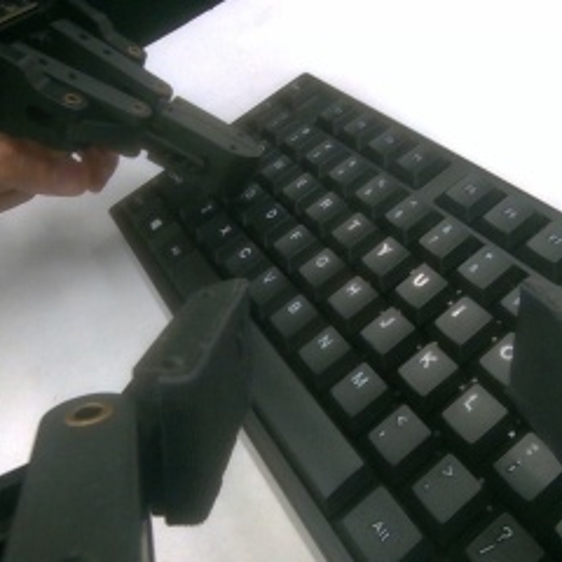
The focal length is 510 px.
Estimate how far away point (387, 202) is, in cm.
19.8
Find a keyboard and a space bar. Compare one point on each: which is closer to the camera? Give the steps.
Keyboard: at (387, 242), depth ≈ 18.4 cm
Space bar: at (321, 455), depth ≈ 14.6 cm
Comparison: 14.6 < 18.4
Closer to the camera: space bar
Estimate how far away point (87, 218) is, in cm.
27.6
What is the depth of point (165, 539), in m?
0.161
